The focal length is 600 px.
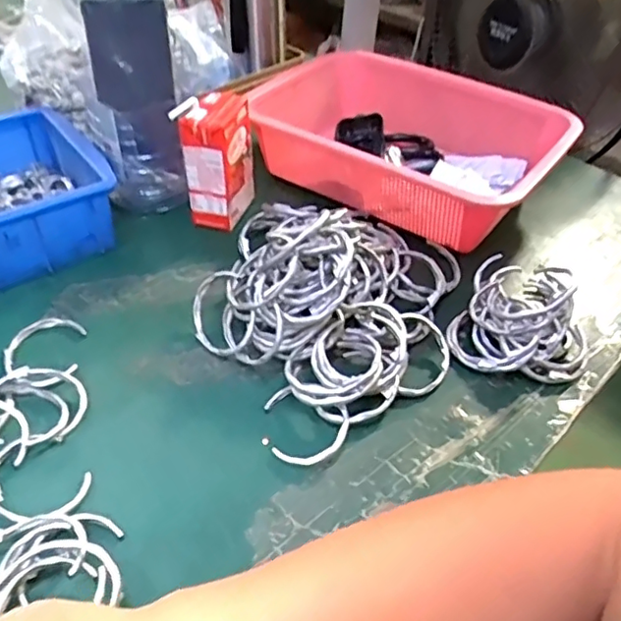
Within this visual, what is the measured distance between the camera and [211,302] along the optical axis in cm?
49.0

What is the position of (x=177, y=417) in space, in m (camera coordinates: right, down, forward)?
(-0.092, 0.074, 0.415)

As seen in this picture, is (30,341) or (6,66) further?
(6,66)

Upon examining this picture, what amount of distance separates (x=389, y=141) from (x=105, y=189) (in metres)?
0.33

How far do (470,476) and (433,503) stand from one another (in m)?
0.11

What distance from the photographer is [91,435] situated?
40.0 cm

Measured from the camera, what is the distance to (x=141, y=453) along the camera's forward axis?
1.292 feet

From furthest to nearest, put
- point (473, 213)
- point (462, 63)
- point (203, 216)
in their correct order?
point (462, 63) > point (203, 216) > point (473, 213)

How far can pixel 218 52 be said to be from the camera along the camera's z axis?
750 mm

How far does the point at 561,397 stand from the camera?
441 millimetres

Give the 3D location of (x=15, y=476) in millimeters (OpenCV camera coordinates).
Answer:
(-185, 104, 375)

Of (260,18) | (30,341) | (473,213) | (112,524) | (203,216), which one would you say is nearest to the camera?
(112,524)

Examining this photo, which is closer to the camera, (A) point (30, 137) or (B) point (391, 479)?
(B) point (391, 479)

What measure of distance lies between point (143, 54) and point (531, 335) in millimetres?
413

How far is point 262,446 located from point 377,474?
0.08 meters

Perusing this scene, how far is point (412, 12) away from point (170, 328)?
1.55 metres

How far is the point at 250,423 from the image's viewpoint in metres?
0.41

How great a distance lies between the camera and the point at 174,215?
59.8 centimetres

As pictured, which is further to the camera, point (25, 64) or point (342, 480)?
point (25, 64)

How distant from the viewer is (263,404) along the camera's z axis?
0.42 metres

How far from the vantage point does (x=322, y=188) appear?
0.60 metres

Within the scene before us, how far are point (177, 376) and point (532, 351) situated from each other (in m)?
0.27

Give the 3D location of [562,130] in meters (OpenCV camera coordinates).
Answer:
(0.241, -0.172, 0.573)
